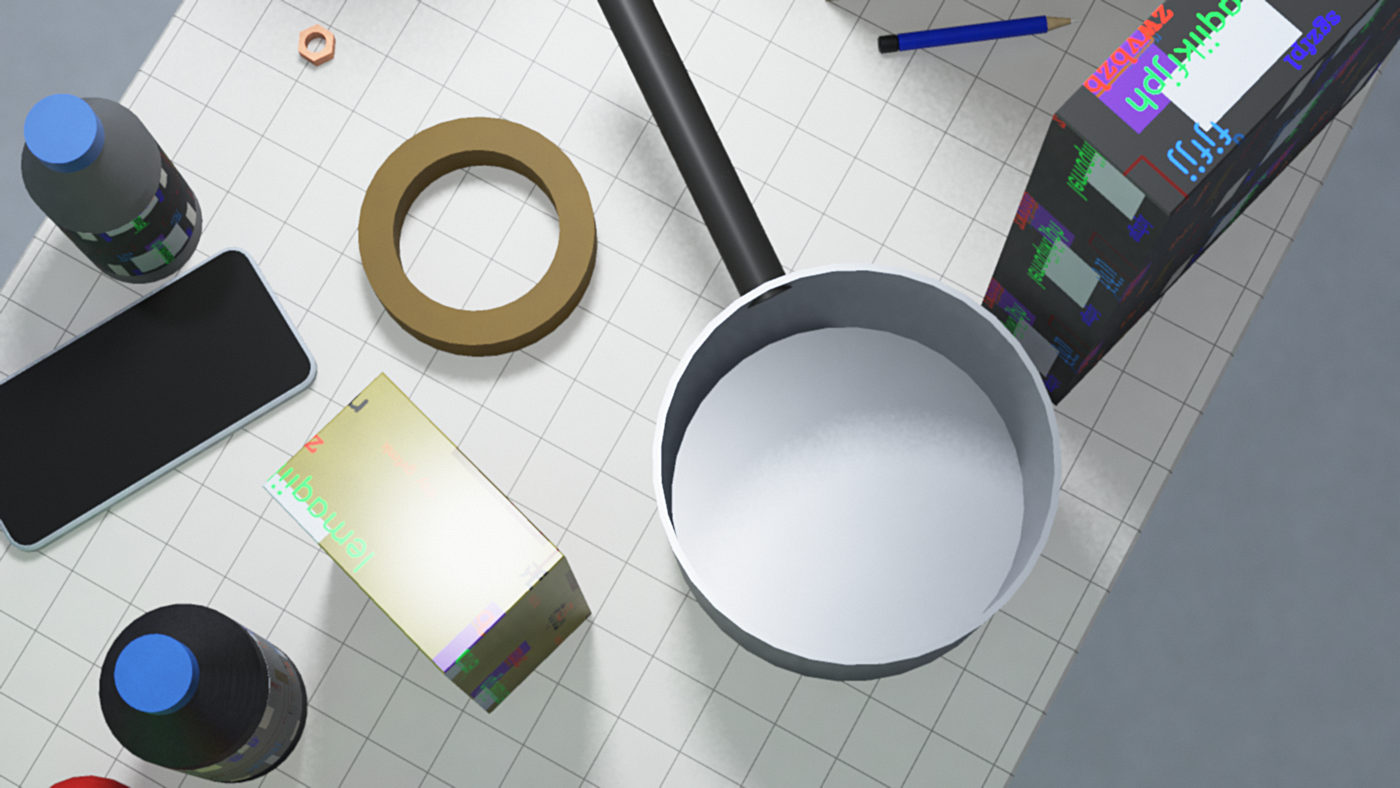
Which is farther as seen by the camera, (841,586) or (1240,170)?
(841,586)

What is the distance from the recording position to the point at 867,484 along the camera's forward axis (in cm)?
111.5

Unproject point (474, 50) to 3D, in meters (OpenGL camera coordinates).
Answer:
(-0.107, 0.162, -1.167)

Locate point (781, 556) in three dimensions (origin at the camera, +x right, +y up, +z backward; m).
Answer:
(0.037, -0.073, -1.109)

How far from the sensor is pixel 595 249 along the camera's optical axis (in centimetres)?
113.5

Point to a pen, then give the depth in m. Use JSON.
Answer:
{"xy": [970, 33], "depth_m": 1.156}

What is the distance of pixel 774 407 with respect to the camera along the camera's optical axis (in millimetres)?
1123

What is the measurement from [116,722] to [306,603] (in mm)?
142

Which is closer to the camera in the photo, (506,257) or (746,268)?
(746,268)

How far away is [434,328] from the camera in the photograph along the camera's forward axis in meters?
1.113

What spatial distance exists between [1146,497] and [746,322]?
0.666 ft

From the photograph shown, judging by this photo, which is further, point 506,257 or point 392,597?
point 506,257

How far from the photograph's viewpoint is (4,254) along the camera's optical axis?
2068 mm

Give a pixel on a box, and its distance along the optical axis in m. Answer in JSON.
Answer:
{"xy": [432, 543], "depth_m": 0.940}

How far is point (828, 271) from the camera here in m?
1.042

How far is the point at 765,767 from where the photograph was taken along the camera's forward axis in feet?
3.585

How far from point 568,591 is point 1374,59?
41.5 centimetres

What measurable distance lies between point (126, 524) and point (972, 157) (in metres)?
0.424

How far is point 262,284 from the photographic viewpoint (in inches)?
44.69
